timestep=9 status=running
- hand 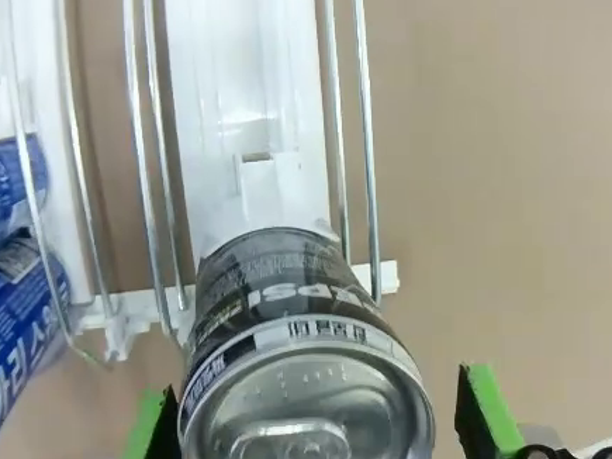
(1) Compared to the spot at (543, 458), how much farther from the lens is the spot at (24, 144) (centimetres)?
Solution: 8.9 cm
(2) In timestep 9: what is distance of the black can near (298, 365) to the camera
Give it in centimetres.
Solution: 10.8 cm
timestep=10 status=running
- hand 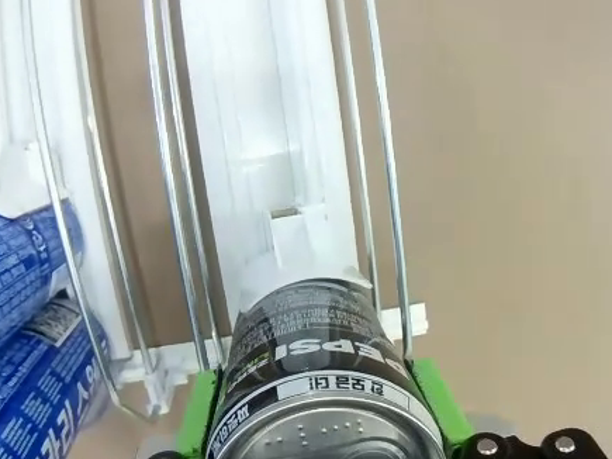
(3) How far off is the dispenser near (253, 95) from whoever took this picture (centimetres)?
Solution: 22.3 cm
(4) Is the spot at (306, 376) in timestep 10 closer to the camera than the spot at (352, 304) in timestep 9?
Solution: Yes
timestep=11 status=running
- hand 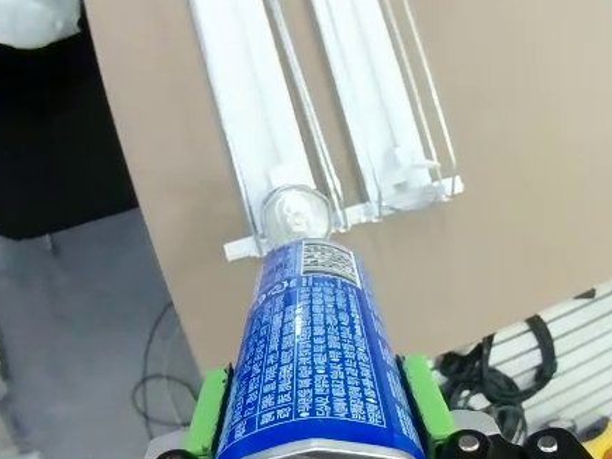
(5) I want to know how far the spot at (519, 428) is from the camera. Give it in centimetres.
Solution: 64.4 cm
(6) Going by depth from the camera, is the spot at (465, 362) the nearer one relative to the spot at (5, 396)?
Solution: Yes
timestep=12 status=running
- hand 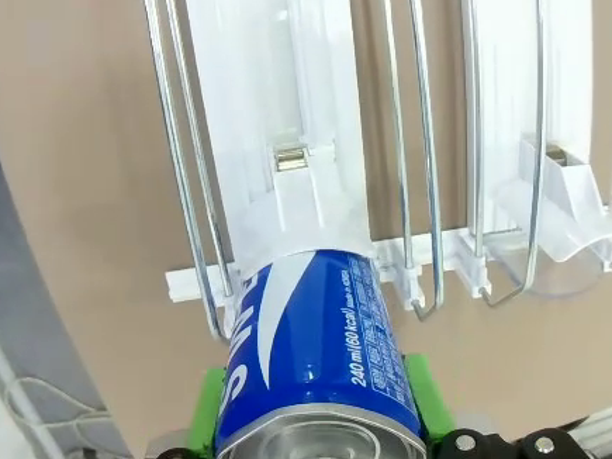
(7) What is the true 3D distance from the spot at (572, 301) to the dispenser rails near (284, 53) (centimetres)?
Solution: 21.7 cm
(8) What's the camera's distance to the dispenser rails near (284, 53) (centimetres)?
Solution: 19.9 cm
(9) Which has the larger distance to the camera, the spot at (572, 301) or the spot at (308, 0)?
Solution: The spot at (572, 301)
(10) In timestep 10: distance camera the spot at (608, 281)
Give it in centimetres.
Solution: 27.1 cm
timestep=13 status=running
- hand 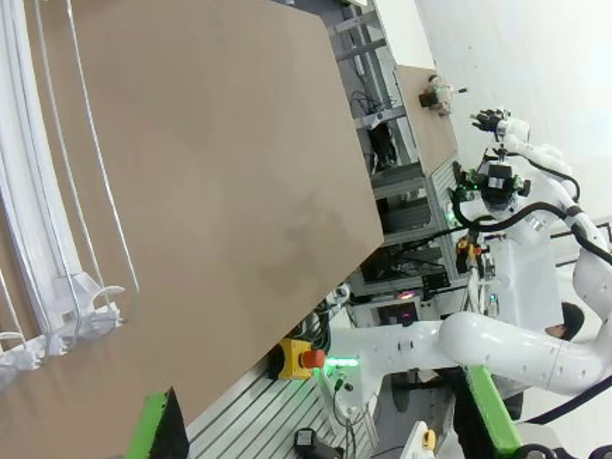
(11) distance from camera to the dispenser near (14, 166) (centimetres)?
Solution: 42.6 cm
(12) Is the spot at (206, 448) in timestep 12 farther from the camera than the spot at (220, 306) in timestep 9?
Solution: No
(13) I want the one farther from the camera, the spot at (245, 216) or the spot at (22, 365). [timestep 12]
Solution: The spot at (22, 365)
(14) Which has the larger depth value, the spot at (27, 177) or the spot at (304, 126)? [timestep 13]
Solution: The spot at (304, 126)
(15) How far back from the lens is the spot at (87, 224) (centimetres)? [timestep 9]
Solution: 22.2 cm
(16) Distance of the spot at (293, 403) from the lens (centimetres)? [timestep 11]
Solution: 10.3 cm
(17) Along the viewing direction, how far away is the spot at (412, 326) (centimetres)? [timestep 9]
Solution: 26.4 cm
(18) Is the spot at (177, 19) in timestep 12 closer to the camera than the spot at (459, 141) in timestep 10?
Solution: Yes
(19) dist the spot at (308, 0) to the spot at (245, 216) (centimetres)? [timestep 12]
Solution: 9.5 cm
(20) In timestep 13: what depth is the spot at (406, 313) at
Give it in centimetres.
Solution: 314.2 cm
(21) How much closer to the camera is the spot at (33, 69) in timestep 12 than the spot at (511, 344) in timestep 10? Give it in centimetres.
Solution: 7.2 cm
